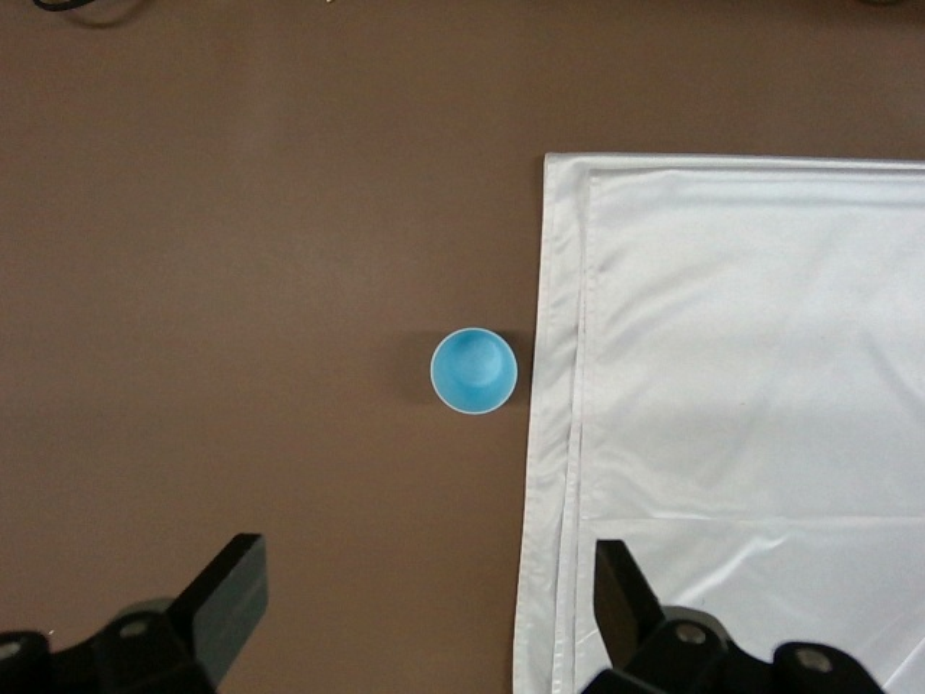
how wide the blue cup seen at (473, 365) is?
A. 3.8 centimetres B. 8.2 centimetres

B

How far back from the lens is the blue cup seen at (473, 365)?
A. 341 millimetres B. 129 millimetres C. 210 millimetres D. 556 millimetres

D

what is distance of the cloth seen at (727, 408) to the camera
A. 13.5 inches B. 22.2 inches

B

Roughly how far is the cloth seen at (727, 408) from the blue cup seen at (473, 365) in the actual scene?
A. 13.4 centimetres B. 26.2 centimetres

B

